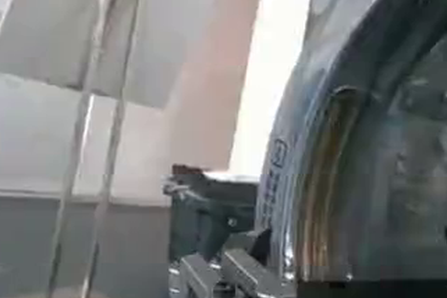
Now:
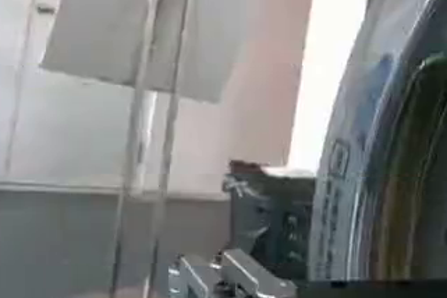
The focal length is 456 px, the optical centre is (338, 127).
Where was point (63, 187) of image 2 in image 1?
out of view
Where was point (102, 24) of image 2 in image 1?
[51, 28]
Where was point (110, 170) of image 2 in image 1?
[44, 173]
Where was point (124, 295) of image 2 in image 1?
[61, 295]
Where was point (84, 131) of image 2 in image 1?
[15, 133]
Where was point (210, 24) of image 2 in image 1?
[159, 32]
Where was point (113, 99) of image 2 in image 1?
[47, 101]
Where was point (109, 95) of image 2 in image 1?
[42, 96]
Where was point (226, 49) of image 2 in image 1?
[173, 57]
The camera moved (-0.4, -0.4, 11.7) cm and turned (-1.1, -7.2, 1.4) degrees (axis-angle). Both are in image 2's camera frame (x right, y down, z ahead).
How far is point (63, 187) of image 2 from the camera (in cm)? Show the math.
In image 1: out of view, so can't triangulate
Depth ≈ 295.5 cm
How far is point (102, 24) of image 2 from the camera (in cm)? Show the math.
In image 1: (51, 28)
Lens distortion: too large to triangulate
Depth ≈ 122.6 cm
